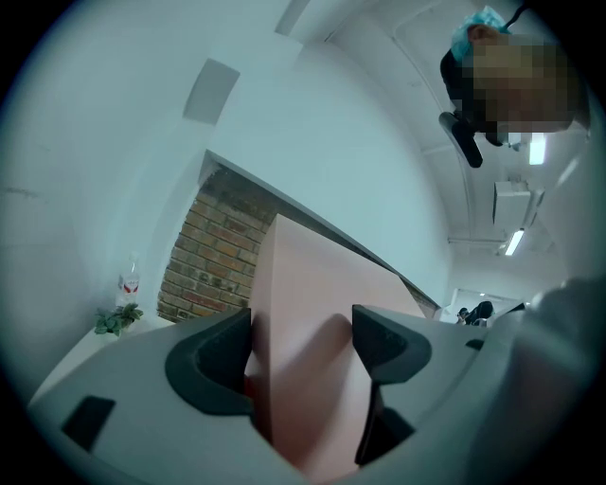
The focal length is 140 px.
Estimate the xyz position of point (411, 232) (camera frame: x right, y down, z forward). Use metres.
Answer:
(1.129, -0.085, 1.275)

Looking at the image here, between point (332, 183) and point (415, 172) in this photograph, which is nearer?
point (332, 183)

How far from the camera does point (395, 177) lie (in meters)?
1.065

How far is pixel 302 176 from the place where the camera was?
25.52 inches

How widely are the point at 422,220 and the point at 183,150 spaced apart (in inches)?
85.39

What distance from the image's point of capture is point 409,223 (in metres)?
1.234

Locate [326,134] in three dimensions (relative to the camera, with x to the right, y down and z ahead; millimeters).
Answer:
(133, -591, 688)

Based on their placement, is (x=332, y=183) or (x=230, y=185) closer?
(x=230, y=185)

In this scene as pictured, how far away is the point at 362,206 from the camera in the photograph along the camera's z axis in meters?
0.860

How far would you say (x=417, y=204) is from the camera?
1.331m

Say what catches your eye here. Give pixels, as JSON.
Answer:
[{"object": "folder", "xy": [303, 304]}]

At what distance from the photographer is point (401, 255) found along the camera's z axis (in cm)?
118.4

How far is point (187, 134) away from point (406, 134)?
79.05 inches

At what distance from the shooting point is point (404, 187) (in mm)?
1160

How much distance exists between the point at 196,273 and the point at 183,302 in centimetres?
17.7

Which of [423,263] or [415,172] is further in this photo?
[423,263]

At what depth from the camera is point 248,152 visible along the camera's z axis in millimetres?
522

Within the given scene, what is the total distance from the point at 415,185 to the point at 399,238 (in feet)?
2.397
